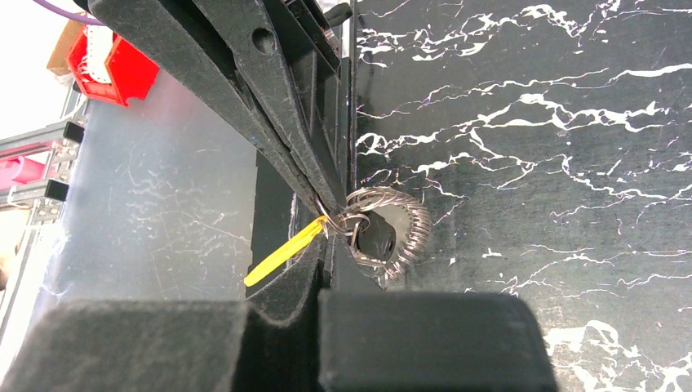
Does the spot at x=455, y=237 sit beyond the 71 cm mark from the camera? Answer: nope
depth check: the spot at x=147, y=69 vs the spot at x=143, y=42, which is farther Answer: spot at x=147, y=69
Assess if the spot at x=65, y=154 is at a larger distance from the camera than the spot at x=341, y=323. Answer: yep
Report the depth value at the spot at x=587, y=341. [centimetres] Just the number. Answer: 27.2
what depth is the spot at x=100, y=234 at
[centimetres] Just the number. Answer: 52.1
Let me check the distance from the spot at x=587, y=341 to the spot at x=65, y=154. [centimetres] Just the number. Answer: 78.5
